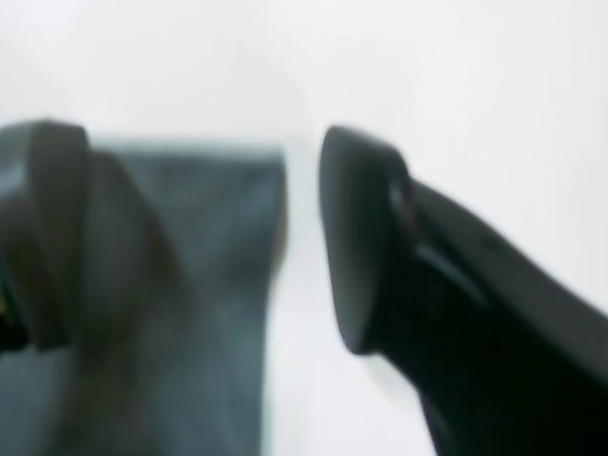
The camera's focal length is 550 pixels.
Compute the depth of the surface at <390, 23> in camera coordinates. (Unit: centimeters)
11.1 cm
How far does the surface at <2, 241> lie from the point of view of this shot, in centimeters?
7.4 cm
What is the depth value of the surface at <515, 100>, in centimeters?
11.6 cm
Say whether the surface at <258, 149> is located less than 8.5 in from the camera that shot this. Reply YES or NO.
YES
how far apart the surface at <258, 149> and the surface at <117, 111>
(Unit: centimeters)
3.0 cm
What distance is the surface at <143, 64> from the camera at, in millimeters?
106 mm
